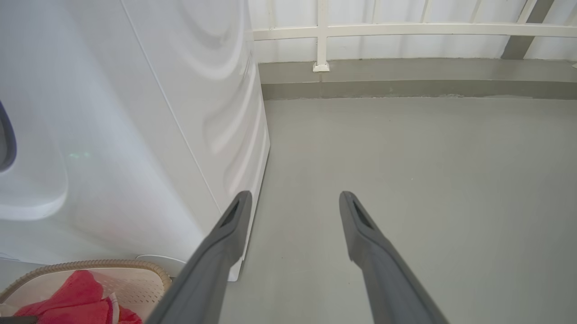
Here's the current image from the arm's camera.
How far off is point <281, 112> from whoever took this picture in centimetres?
83.4 cm.
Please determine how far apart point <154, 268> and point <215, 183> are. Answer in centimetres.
16.1 cm.
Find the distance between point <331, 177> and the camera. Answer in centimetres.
59.1 cm.
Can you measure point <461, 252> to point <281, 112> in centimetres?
65.7 cm.
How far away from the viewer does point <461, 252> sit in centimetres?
42.3 cm.
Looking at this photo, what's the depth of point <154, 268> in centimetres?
32.1 cm.
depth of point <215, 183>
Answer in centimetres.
30.8 cm.
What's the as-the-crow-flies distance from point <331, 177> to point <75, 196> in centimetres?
50.0 cm.
